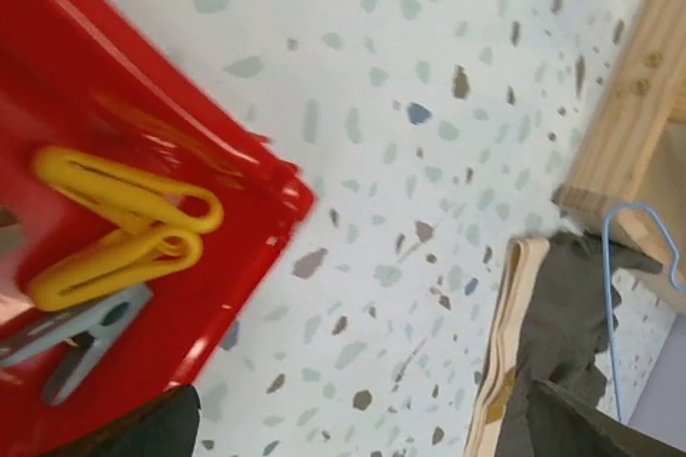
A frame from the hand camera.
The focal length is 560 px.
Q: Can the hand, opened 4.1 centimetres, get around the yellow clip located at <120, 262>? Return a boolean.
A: true
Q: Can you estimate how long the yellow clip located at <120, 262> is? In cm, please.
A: roughly 5.7 centimetres
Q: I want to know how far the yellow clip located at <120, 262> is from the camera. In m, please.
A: roughly 0.190 metres
